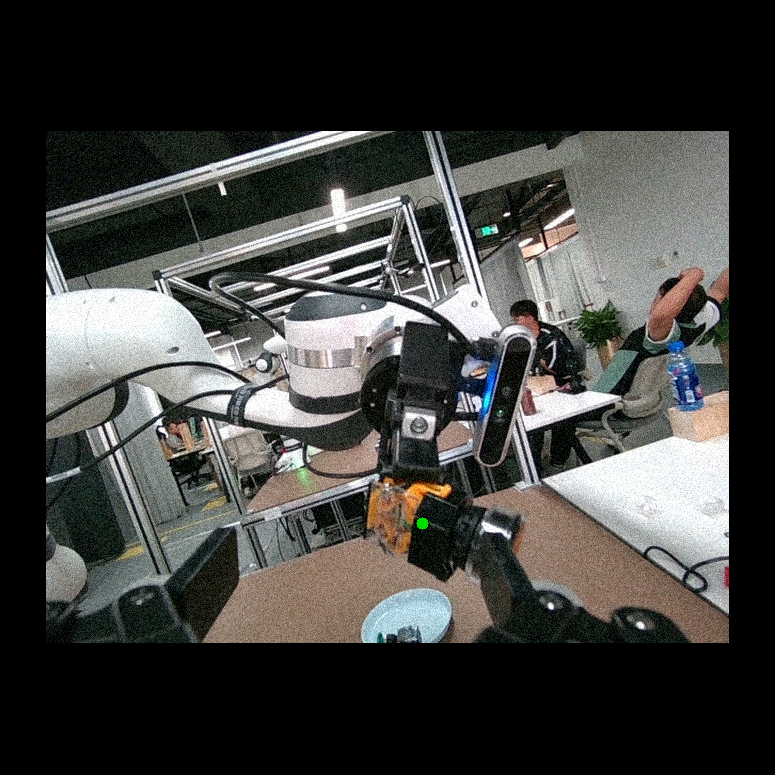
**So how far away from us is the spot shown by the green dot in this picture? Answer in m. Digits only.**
0.232

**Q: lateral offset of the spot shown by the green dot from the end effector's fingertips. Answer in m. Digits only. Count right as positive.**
0.030

